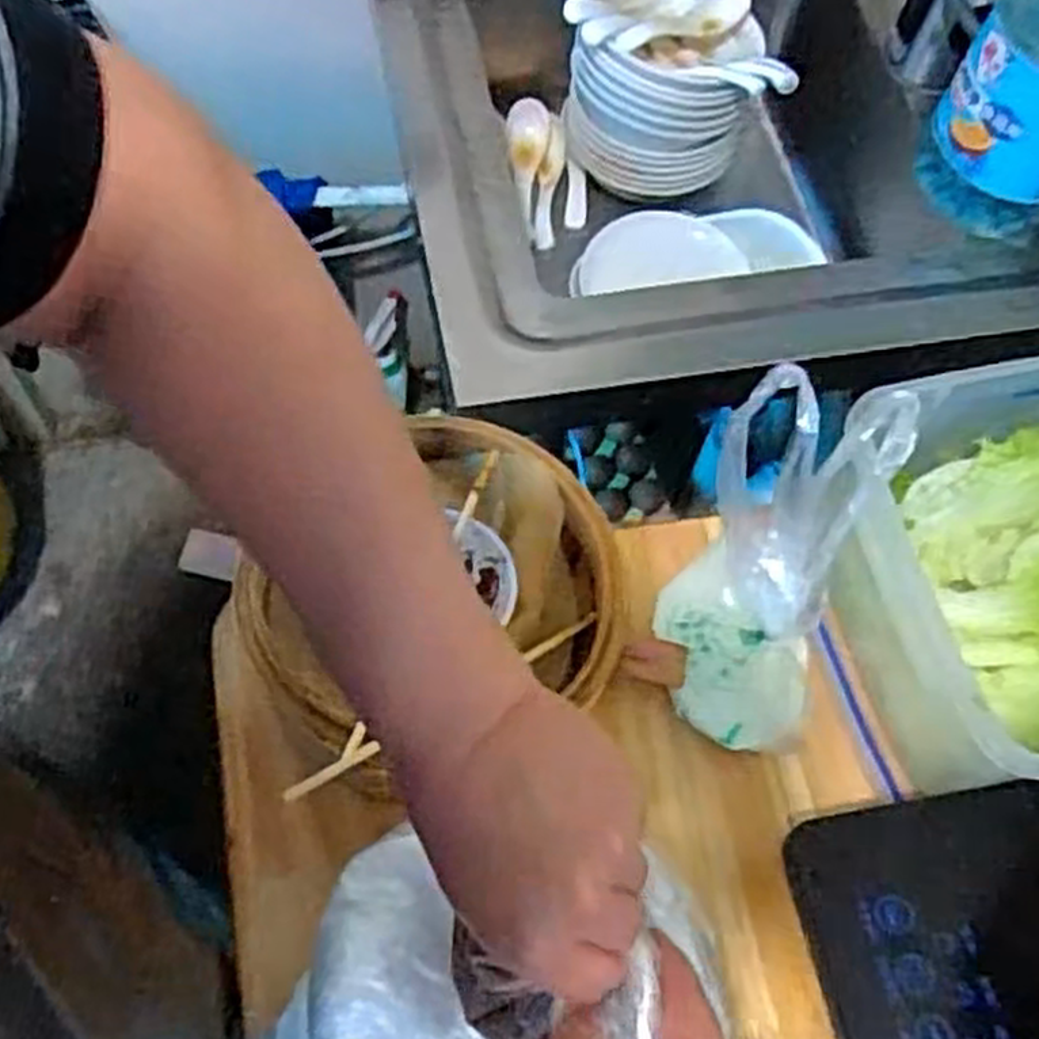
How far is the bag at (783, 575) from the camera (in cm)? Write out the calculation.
Opposite edges: (886, 393), (739, 754)
True size ≈ 20.3 cm
Size in the image = √((886 − 739)² + (754 − 393)²) = 390 px
Focal length ≈ 1080 px
Depth = focal length × true size ÷ size in the image = 1080 × 20.3 ÷ 390 = 56.2 cm
